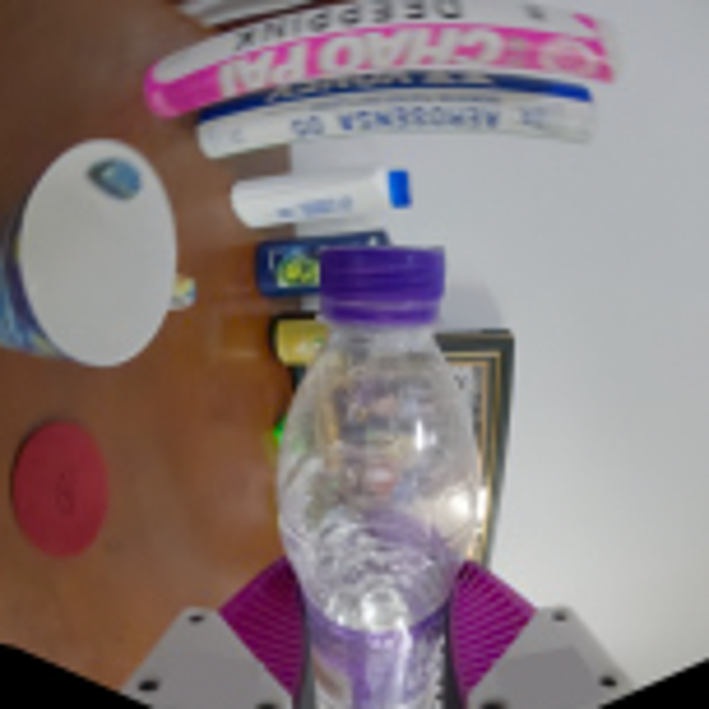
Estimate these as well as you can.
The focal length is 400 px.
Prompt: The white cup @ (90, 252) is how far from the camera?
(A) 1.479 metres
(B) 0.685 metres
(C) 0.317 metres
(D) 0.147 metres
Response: D

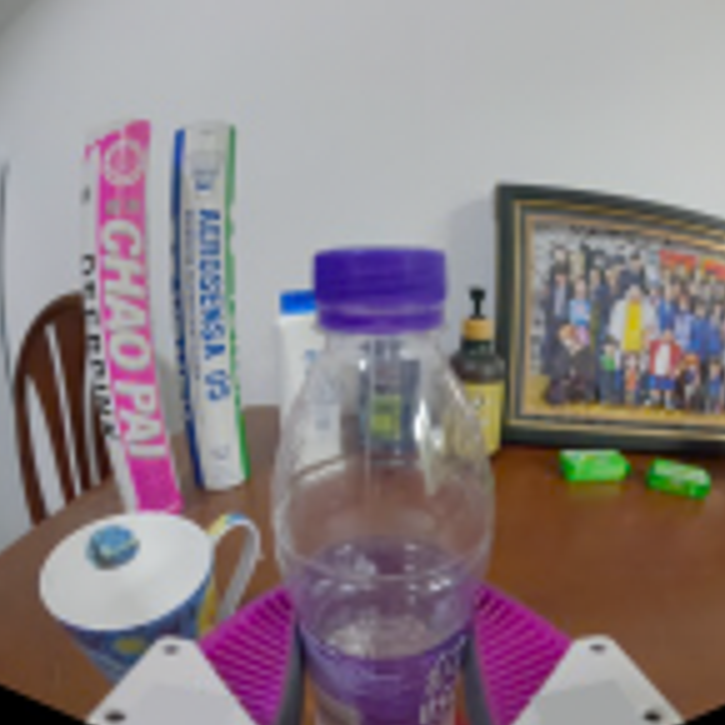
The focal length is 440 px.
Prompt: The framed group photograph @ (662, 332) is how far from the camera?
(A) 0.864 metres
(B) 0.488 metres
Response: B

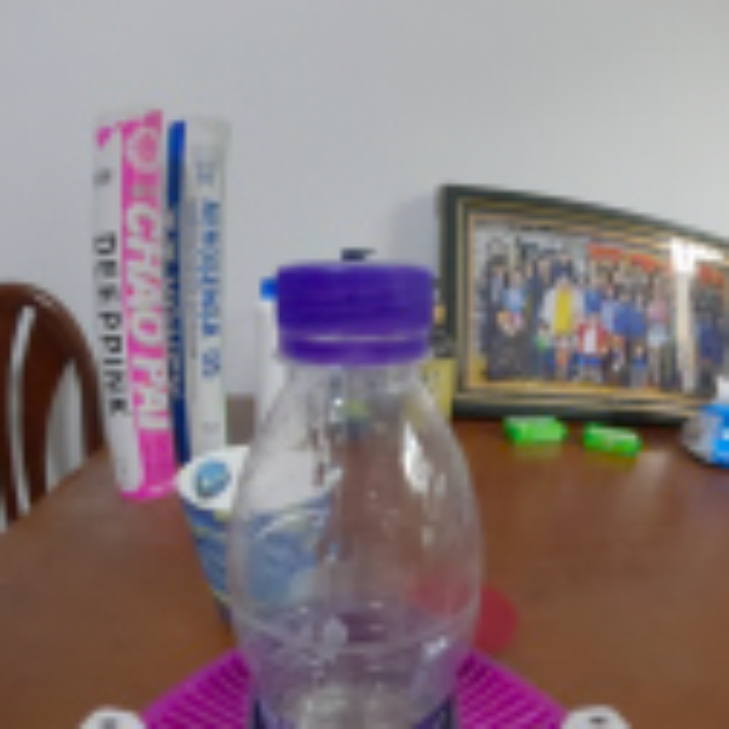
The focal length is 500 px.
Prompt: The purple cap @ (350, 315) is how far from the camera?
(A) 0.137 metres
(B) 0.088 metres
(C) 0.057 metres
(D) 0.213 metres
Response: B

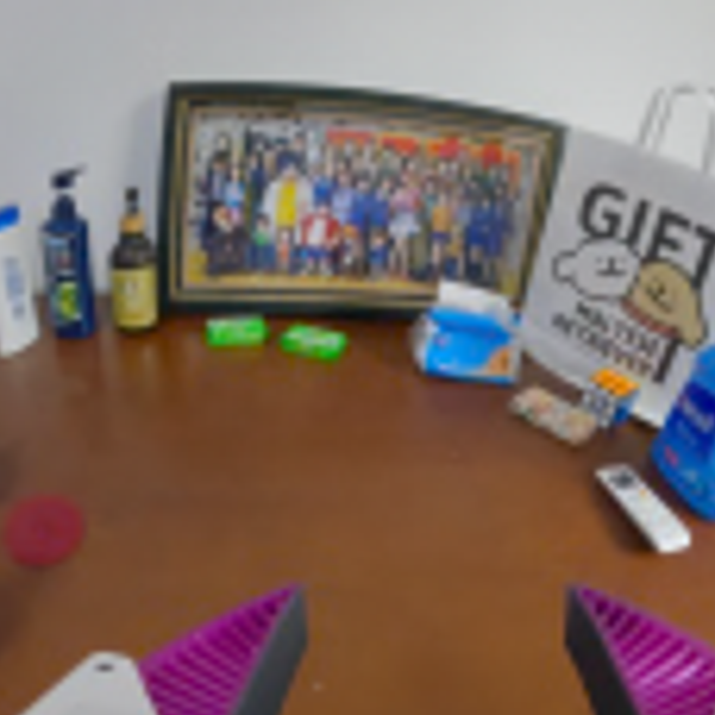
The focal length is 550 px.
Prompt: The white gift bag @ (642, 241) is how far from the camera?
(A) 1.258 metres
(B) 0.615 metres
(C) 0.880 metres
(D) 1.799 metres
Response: B

